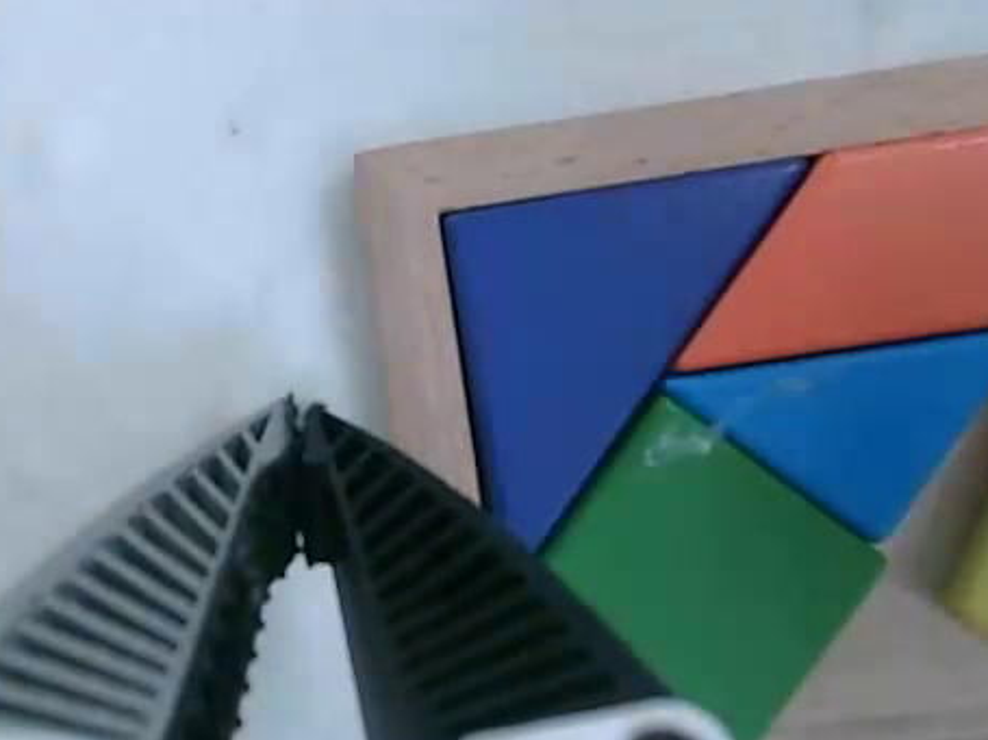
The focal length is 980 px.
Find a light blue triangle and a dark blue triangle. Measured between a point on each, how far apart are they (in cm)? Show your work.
Light blue triangle: pixel (865, 415), depth ≈ 13.2 cm
Dark blue triangle: pixel (596, 309), depth ≈ 13.4 cm
Gap in the image plane ≈ 3.8 cm
Depth gap = 13.4 - 13.2 = 0.2 cm
Distance = √(gap in the image plane² + depth gap²) = √(3.8² + 0.2²) = 3.8 cm
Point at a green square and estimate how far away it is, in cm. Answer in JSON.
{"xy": [719, 569], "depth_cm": 13.3}
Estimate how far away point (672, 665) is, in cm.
13.5
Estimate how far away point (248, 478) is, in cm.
11.0
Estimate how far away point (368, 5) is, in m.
0.144
